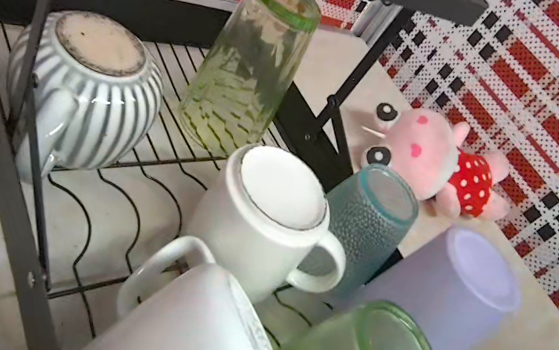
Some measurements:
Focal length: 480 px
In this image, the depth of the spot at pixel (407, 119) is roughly 0.587 m.
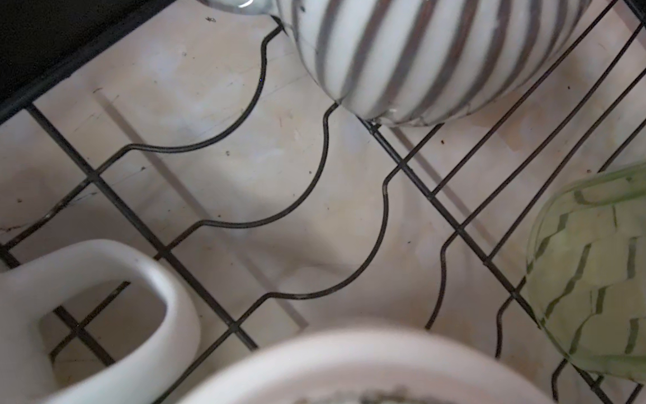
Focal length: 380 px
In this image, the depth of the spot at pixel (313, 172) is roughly 0.157 m.
